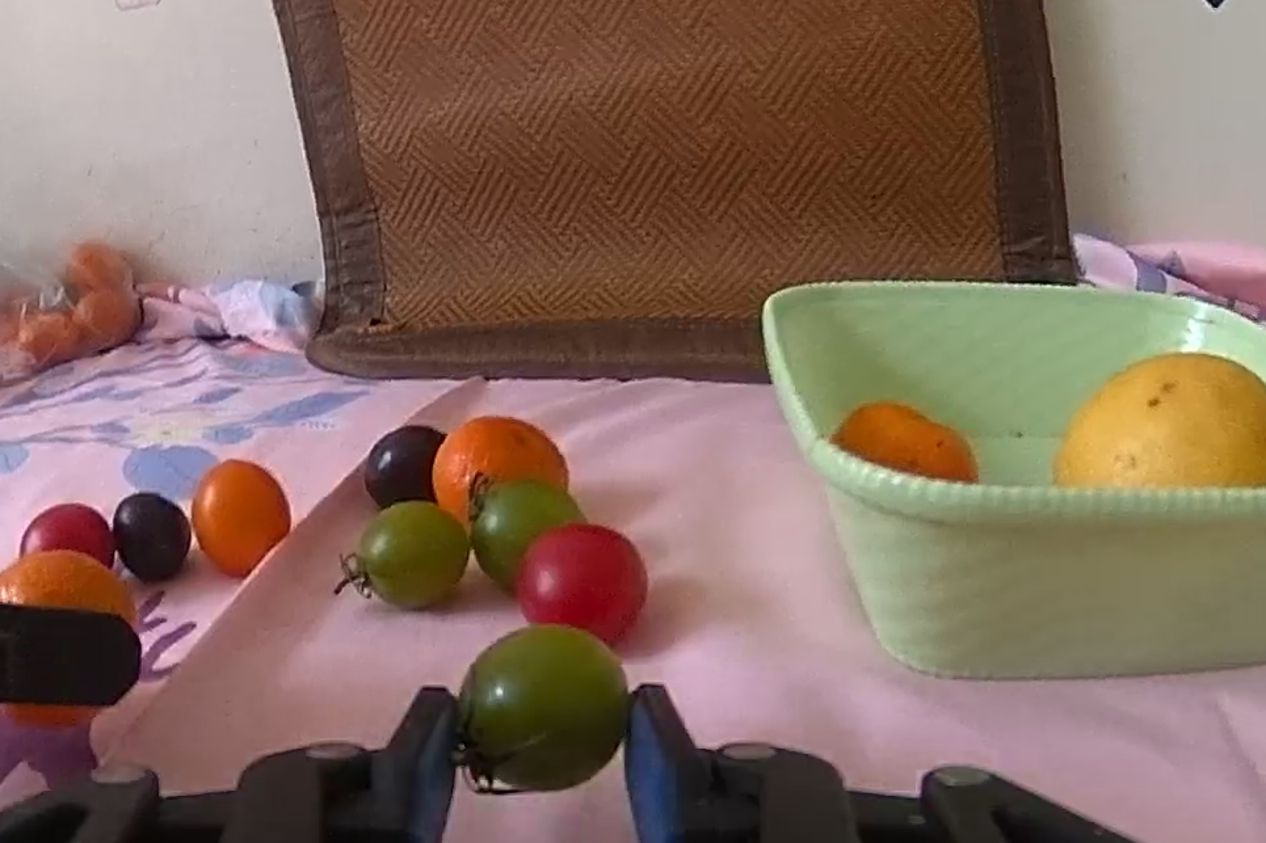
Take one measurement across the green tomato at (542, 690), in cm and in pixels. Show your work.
Real span ≈ 2.5 cm
Edges: (541, 624), (546, 792)
Span in the image = √((546 − 541)² + (792 − 624)²) = 168 px
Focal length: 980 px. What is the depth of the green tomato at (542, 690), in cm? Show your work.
Distance from the camera = focal length × real span ÷ span in the image = 980 × 2.5 ÷ 168 = 14.6 cm
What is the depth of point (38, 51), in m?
0.530
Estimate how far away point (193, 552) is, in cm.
28.4
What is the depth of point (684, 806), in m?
0.098
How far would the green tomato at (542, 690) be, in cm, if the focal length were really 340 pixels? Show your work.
Distance from the camera = focal length × real span ÷ span in the image = 340 × 2.5 ÷ 168 = 5.1 cm
